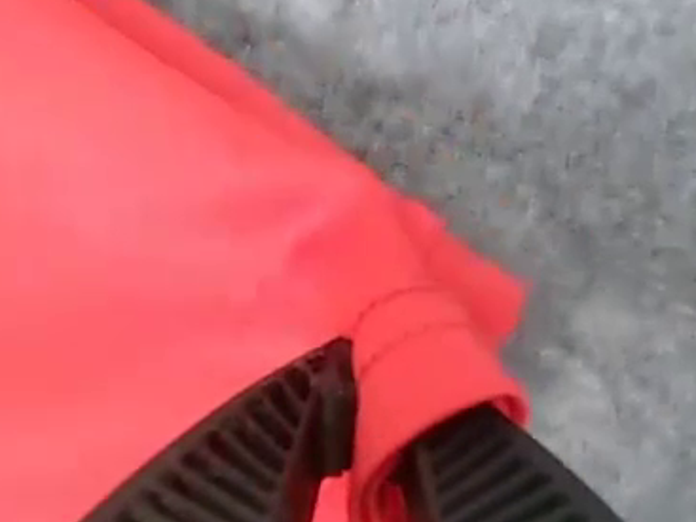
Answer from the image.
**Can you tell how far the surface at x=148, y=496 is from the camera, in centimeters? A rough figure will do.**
From the viewpoint of this photo, the surface at x=148, y=496 is 10 centimeters away.

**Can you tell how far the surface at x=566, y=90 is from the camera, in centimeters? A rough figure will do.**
From the viewpoint of this photo, the surface at x=566, y=90 is 15 centimeters away.

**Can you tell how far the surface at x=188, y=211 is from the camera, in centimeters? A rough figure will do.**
From the viewpoint of this photo, the surface at x=188, y=211 is 14 centimeters away.

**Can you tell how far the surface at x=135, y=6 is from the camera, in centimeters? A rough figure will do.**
From the viewpoint of this photo, the surface at x=135, y=6 is 14 centimeters away.

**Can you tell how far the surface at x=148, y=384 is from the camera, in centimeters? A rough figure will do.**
From the viewpoint of this photo, the surface at x=148, y=384 is 15 centimeters away.

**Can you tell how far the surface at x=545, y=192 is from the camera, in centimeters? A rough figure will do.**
From the viewpoint of this photo, the surface at x=545, y=192 is 16 centimeters away.

